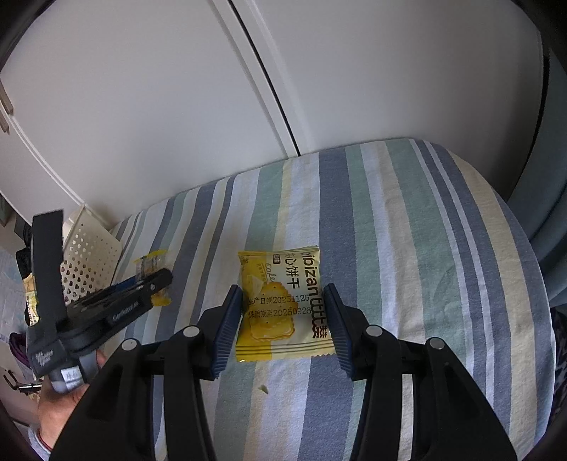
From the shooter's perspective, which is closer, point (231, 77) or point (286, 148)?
point (231, 77)

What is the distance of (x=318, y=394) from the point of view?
0.115 metres

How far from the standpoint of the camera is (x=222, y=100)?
0.651 feet

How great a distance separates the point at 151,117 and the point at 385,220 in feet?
0.923

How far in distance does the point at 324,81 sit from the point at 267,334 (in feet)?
0.729

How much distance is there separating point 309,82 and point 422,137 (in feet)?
0.507

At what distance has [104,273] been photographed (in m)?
0.247

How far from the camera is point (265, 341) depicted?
0.350 ft

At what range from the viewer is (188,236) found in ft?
0.810

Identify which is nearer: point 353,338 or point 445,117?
point 353,338

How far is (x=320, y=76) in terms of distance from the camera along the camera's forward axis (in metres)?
0.174

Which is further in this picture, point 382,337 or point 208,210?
point 208,210

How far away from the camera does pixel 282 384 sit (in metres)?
0.127

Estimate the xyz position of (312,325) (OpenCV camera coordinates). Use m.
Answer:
(0.016, 0.050, 0.110)

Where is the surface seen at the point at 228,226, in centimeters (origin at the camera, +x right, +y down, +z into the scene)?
(-5.9, -0.7, 23.1)

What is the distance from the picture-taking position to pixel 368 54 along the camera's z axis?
0.147m

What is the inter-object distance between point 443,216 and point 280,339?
16.1 centimetres

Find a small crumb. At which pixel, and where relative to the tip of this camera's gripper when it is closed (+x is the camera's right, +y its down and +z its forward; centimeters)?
(263, 388), offset (-1.6, 7.6, 0.0)
